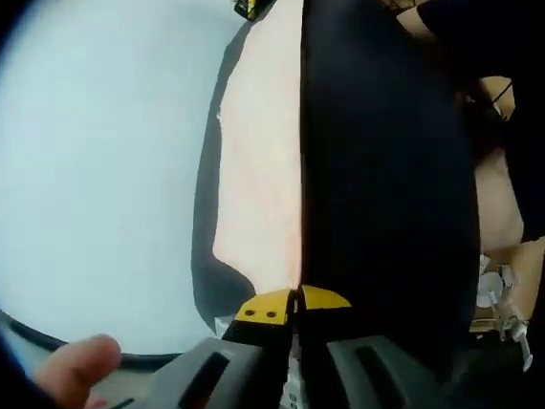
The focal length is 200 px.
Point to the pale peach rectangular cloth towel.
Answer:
(260,151)

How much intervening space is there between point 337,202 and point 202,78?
83.2 centimetres

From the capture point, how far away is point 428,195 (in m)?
0.11

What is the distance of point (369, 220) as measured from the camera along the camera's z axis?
14.9 cm

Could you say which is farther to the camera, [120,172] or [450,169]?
[120,172]

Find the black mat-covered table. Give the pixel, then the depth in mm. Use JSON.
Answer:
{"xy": [390, 180], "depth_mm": 135}

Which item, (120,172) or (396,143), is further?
(120,172)

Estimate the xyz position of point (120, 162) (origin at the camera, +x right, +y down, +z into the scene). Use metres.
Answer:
(-0.503, -0.130, 0.517)

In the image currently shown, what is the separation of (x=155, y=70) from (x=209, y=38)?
0.36 metres

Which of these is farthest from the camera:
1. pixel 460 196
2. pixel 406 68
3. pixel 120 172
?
pixel 120 172

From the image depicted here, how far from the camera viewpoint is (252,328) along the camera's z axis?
74 mm

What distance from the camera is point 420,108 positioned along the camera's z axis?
11.1cm

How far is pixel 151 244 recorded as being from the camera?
1.840 feet

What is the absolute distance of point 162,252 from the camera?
0.58 metres

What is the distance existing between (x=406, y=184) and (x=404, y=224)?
2.9 centimetres

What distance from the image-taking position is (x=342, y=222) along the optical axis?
6.74 inches

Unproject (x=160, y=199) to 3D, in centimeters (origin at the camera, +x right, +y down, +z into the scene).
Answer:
(-37.2, -1.5, 59.5)

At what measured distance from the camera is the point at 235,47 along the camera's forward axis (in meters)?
0.62

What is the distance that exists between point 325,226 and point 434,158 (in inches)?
4.56
